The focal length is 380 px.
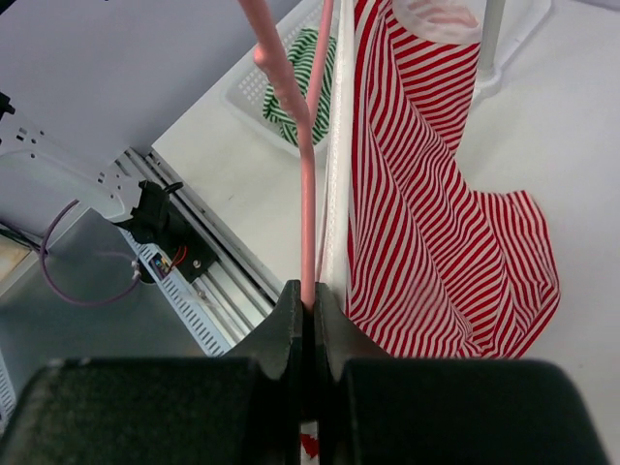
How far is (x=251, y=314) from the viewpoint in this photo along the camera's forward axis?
61.0cm

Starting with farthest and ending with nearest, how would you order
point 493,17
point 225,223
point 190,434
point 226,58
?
1. point 226,58
2. point 225,223
3. point 493,17
4. point 190,434

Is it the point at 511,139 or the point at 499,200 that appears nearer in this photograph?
the point at 499,200

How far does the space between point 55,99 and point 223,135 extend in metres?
0.315

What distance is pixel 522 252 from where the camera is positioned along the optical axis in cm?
49.7

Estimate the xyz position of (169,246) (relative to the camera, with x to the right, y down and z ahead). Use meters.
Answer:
(-0.262, 0.018, 0.684)

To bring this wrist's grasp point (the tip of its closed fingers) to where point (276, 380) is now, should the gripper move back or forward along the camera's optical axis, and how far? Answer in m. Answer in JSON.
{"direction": "back", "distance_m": 0.107}

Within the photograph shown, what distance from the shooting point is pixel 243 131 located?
776 millimetres

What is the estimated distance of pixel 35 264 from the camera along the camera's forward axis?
822mm

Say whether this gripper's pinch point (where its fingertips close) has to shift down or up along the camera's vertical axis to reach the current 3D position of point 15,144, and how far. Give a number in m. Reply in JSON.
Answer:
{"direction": "up", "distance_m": 0.126}

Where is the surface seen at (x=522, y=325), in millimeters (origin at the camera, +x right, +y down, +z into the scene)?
(260, 111, 468)

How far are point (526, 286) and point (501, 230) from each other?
0.266 ft

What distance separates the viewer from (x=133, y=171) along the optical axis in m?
0.831

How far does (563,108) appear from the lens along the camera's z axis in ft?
1.895

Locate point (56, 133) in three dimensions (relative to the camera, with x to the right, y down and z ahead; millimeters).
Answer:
(-512, -206, 747)

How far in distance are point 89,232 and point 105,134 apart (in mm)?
217

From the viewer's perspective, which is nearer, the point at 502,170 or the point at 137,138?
the point at 502,170

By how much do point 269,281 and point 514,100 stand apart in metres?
0.495

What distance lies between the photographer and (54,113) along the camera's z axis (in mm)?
726

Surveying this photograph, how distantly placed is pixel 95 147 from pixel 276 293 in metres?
0.544

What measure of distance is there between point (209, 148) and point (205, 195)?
11.2 centimetres

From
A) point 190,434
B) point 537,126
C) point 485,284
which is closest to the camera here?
point 190,434

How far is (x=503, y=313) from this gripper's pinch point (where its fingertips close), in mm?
402

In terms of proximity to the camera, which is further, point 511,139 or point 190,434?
point 511,139

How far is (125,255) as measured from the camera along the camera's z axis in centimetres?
74.7

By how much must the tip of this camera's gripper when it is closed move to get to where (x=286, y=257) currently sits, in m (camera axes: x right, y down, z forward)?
(-0.044, 0.015, 0.482)

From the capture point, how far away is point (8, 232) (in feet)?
2.539
